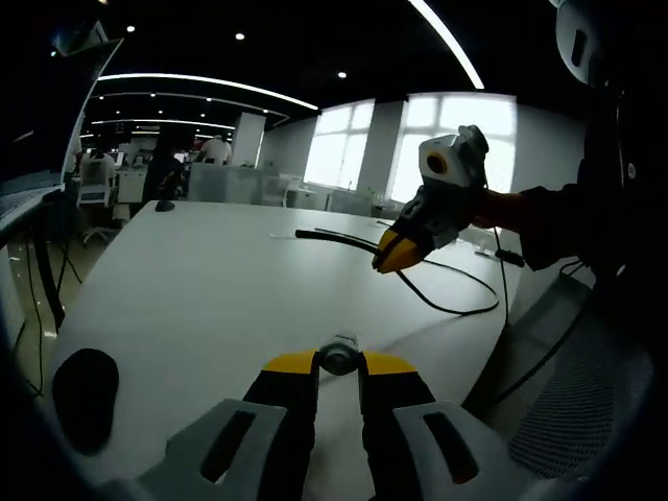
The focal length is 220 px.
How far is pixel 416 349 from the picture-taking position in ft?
0.87

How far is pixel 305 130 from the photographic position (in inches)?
198.56

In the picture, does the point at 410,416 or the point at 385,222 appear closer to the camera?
the point at 410,416

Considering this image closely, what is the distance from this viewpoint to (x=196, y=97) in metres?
3.72

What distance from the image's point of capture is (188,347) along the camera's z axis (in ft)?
0.58

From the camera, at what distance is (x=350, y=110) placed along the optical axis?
3904 millimetres

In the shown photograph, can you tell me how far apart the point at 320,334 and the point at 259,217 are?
0.72 meters

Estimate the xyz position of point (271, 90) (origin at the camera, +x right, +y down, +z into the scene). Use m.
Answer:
(-1.480, -3.673, 3.832)

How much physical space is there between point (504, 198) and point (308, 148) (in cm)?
540.2

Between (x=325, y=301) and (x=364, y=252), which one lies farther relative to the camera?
(x=364, y=252)

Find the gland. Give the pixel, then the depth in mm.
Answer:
[337, 355], 112 mm

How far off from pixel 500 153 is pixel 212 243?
113.86 inches

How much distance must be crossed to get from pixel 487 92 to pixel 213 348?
3.34 meters

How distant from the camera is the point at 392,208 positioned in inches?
119.85

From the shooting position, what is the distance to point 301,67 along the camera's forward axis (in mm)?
2937

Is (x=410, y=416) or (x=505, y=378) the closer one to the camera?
(x=410, y=416)

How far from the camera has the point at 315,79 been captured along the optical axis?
3.42m

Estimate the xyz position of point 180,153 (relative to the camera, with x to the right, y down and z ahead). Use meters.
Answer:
(-2.403, -1.511, 2.486)
